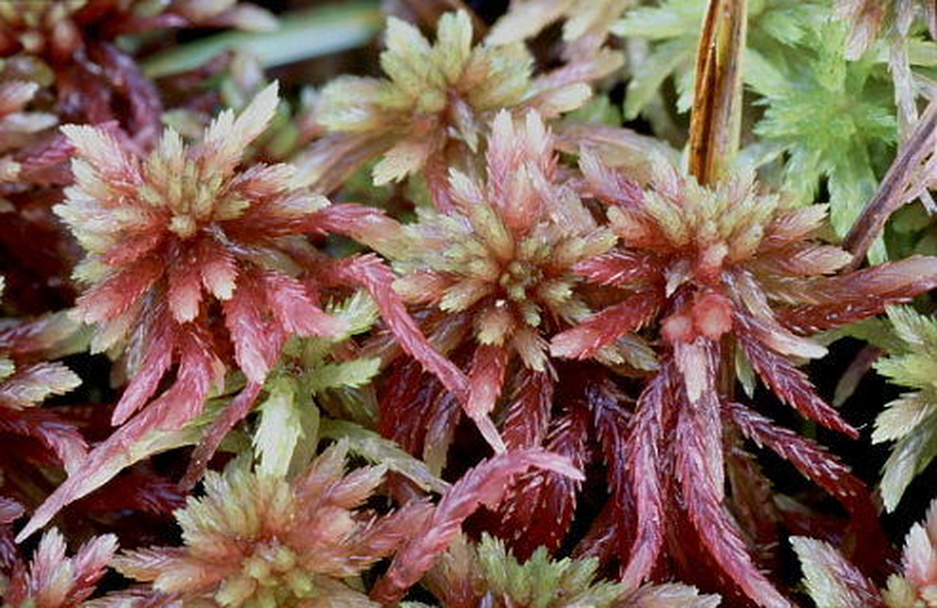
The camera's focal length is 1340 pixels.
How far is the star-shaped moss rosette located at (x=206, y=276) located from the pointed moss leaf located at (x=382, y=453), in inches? approximately 0.5in
